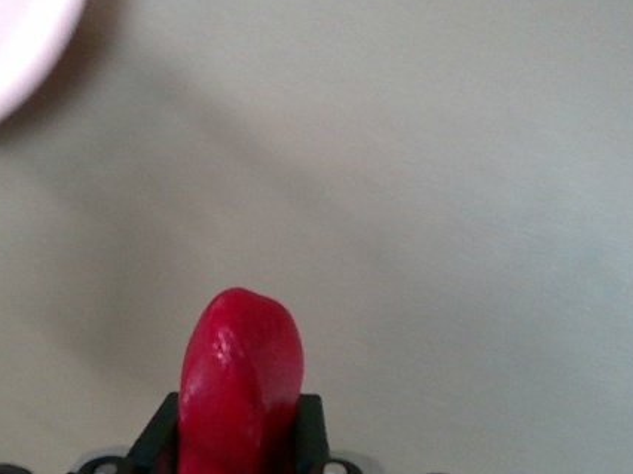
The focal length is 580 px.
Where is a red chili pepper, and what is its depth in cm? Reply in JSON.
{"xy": [244, 366], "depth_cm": 13.2}
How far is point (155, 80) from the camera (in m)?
0.244
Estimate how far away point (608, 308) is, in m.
0.263
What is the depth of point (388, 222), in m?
0.257
